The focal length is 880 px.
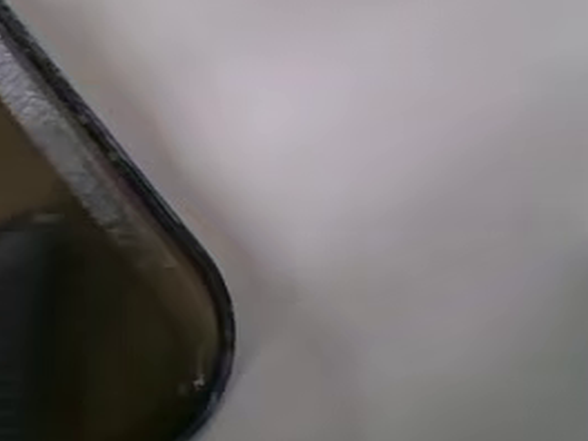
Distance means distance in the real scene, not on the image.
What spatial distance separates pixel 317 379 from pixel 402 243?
20mm

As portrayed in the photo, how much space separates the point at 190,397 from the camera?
9.8 cm

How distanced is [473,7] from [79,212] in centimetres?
6.2

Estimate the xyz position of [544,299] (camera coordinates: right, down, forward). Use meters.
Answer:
(0.030, 0.009, 0.108)

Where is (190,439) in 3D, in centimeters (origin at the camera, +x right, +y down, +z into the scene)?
(-1.1, 2.4, 9.7)

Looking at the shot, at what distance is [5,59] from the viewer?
0.11 m

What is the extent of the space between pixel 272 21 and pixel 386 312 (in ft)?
0.14

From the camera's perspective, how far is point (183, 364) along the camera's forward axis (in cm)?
9.9

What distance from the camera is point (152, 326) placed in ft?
0.33

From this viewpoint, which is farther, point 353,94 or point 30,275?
point 353,94

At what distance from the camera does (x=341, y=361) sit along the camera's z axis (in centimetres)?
10.4

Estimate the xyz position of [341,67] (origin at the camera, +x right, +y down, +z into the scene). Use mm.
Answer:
(6, -20, 118)

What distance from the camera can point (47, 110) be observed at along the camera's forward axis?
106mm

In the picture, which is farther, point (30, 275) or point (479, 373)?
point (479, 373)

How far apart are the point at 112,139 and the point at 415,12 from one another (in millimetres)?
46

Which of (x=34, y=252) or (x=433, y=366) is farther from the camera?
(x=433, y=366)

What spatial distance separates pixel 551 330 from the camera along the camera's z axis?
0.350ft

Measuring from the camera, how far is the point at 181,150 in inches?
4.34

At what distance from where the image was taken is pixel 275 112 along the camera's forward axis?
11.4 centimetres

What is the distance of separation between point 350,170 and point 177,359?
0.03 m

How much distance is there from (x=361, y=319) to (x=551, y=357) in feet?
0.07
